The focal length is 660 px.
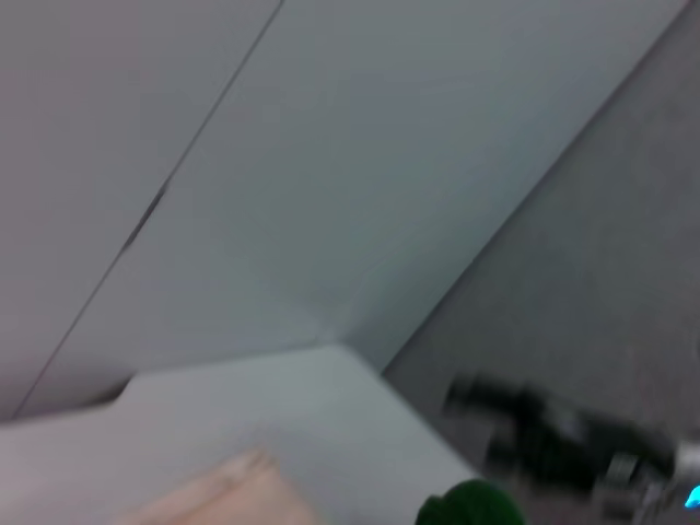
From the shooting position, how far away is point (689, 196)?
92.8 cm

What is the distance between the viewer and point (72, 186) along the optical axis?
13.27 inches

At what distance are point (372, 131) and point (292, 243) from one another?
0.368 feet

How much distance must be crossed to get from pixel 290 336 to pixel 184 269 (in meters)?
0.24

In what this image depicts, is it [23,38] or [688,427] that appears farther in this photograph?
[688,427]

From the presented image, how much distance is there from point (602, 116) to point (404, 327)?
424 millimetres

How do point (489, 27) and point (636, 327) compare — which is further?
point (636, 327)

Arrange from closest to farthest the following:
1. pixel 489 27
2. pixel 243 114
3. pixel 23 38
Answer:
1. pixel 23 38
2. pixel 243 114
3. pixel 489 27

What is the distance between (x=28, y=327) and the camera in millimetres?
384

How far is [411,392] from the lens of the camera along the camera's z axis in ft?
3.75

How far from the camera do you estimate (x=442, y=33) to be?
19.68 inches

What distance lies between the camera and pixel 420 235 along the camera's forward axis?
2.513 ft

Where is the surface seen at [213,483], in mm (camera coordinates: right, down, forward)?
(-90, 152, 467)

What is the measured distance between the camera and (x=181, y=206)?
1.355ft

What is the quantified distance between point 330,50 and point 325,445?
1.163 feet

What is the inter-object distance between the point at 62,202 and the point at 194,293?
165 mm

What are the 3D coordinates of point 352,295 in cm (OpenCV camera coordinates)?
(1.1, 3.4, 73.7)

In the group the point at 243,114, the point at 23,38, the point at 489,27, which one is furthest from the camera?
the point at 489,27

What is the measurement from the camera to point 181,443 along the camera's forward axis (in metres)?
0.48

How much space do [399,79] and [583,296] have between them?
62.3 centimetres

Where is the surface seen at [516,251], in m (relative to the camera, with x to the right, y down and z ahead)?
(0.274, -0.023, 1.051)

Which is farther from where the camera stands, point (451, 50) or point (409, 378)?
point (409, 378)

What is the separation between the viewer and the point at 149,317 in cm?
47.2
